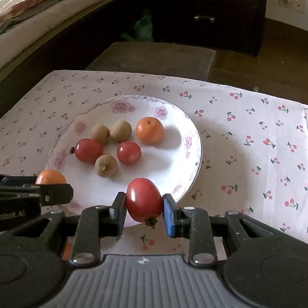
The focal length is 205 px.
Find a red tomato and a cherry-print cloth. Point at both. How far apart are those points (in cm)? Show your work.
Red tomato: pixel (145, 200), depth ≈ 13.3 cm
Cherry-print cloth: pixel (264, 152), depth ≈ 23.1 cm
Gap across the image ≈ 16.0 cm
Depth gap = 23.1 - 13.3 = 9.8 cm
Distance = √(gap across the image² + depth gap²) = √(16.0² + 9.8²) = 18.8 cm
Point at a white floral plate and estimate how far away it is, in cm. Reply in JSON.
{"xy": [177, 127], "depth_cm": 25.3}
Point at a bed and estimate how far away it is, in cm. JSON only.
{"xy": [4, 15], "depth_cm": 31.1}
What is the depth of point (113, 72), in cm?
38.6
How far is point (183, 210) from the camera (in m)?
0.102
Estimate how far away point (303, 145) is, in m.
0.222
